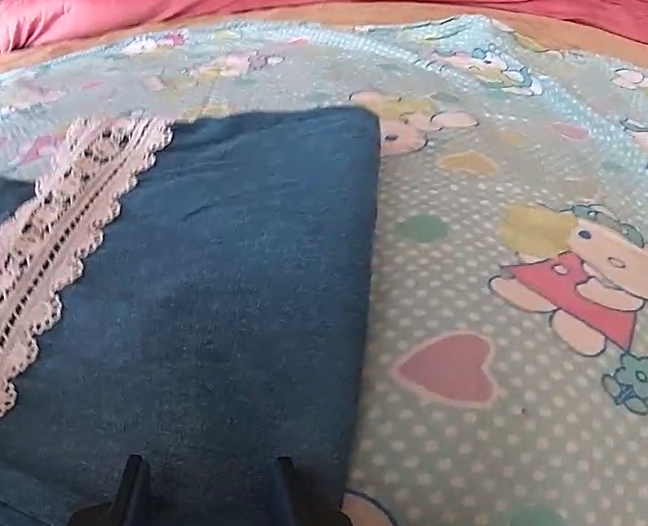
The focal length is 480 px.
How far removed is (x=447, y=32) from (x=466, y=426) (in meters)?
0.45

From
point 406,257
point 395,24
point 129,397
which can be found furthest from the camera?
point 395,24

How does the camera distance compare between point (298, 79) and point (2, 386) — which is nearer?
point (2, 386)

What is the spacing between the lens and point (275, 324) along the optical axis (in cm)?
14.6

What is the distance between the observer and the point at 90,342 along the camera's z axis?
0.472 ft

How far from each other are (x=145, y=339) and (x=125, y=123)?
0.16m

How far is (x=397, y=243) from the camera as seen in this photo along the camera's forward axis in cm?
19.1

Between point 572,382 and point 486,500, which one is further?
point 572,382

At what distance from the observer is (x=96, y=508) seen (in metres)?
0.08

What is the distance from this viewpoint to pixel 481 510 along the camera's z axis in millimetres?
110

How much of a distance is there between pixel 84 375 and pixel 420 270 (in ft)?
0.41

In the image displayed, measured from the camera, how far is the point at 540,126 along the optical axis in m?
0.29

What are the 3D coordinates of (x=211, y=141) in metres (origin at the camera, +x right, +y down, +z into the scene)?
(-0.054, -0.062, 0.232)

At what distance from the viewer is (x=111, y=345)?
0.14 metres

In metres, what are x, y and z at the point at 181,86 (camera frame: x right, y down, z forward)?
(-0.117, -0.162, 0.396)

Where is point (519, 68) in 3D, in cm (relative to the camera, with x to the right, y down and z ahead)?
(18.3, -17.8, 38.2)

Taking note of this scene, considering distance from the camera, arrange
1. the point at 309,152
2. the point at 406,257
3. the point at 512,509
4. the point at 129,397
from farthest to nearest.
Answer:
the point at 309,152 → the point at 406,257 → the point at 129,397 → the point at 512,509

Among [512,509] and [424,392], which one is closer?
[512,509]

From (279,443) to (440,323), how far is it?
0.222 ft

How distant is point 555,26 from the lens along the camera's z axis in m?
0.61

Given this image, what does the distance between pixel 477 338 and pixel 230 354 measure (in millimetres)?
79

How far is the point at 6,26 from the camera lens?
77.1 centimetres

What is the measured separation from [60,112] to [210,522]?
1.405 feet
